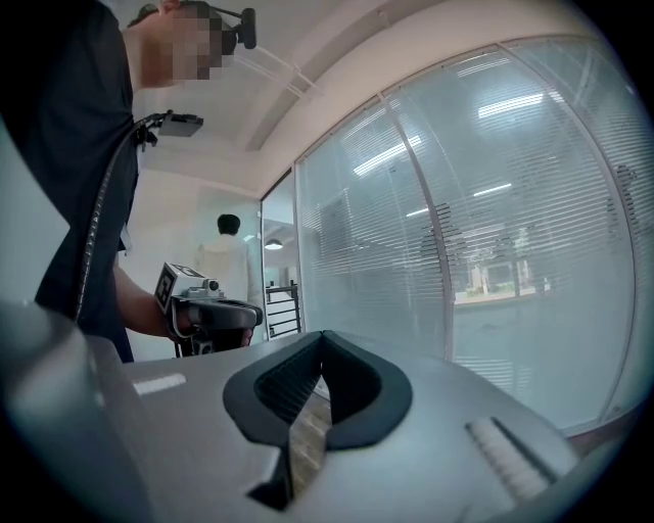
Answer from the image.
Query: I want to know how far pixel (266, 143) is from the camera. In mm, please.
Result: 2383 millimeters.
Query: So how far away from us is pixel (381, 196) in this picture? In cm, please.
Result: 90.3 centimeters.
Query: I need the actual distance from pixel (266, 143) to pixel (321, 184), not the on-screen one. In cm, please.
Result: 207.4 centimeters.
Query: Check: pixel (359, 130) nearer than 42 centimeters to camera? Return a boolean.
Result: False
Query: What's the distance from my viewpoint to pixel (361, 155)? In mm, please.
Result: 1022 millimeters.
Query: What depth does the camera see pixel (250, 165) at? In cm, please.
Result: 235.7 centimeters.
